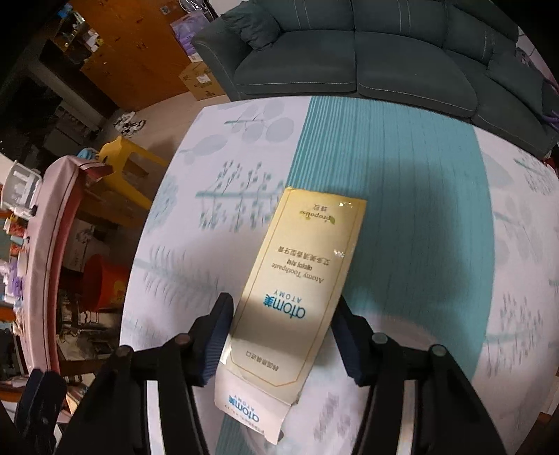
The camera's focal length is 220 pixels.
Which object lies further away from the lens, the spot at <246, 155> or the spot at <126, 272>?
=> The spot at <126, 272>.
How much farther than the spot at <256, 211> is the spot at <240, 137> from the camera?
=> 3.7 cm.
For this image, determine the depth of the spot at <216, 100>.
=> 134.7 cm.
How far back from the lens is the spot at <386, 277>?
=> 16.1 cm.
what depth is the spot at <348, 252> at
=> 10.5 cm.
